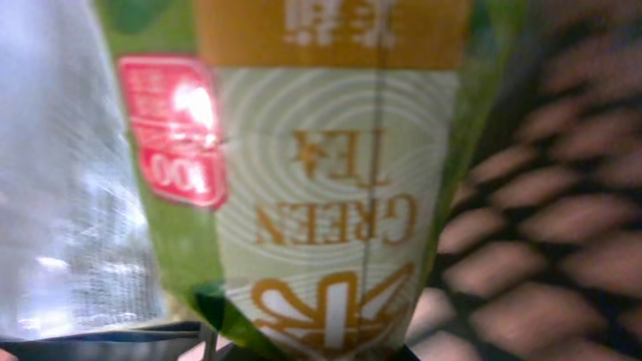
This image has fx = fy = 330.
The spot at column 366, row 326 sits 6.5 centimeters from the camera.
Relative to the camera, the spot at column 251, row 320 sits at a depth of 6.3 centimeters.
A string stretched from the spot at column 366, row 326 to the spot at column 360, row 314 would measure 0.4 centimeters.
Along the camera's viewing axis, the spot at column 360, row 314 is 6.3 centimeters out.
Seen from the camera, the spot at column 283, row 331 lies at a depth of 6.3 centimeters.
In camera coordinates, the spot at column 292, row 308 has a depth of 6.1 centimeters.
From the lens, the spot at column 359, row 316 is about 6.3 centimeters away.
